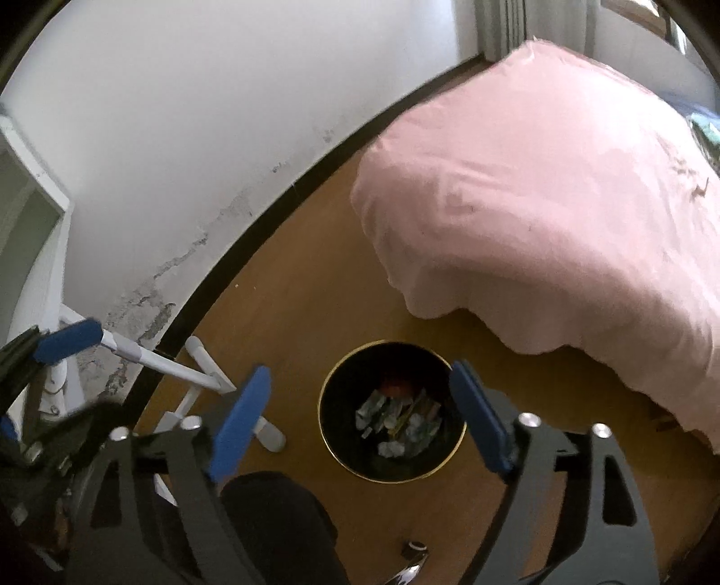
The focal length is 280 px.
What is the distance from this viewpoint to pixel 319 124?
3.027 feet

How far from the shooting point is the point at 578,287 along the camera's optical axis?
26.7cm

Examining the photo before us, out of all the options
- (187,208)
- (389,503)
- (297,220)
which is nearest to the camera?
(389,503)

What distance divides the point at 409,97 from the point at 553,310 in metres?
1.44

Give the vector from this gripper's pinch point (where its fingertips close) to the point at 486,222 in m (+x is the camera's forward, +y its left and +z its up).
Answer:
(0.194, -0.160, 0.130)

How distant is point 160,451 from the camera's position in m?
0.05

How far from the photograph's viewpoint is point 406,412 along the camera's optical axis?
1.807 ft

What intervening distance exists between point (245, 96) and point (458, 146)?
2.219ft

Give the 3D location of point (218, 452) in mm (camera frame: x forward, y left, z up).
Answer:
(61, 41, -45)

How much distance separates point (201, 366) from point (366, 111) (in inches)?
48.80

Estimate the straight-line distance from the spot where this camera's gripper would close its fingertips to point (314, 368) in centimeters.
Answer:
62.3

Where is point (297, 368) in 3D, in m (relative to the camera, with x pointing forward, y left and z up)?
(0.728, 0.178, -0.204)

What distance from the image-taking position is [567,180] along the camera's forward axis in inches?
13.32

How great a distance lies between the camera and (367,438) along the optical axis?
54.3cm

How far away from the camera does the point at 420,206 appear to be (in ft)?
1.23

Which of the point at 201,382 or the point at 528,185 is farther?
the point at 201,382

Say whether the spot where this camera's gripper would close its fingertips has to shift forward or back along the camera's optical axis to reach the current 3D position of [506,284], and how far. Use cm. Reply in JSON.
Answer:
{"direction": "forward", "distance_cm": 19.8}

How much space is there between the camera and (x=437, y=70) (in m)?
1.28

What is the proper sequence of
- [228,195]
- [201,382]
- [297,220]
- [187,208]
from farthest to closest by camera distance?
[297,220]
[228,195]
[187,208]
[201,382]

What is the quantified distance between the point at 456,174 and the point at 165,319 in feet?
3.12

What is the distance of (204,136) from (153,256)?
0.39m

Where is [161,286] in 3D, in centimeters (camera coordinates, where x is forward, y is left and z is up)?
(71.9, 64.4, 2.5)

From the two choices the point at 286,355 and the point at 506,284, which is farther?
the point at 286,355

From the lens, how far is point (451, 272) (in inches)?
14.60

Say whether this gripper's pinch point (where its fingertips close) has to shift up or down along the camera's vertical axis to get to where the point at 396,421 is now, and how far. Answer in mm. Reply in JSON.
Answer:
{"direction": "down", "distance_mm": 235}

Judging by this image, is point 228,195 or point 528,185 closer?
point 528,185

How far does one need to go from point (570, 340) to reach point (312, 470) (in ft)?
2.09
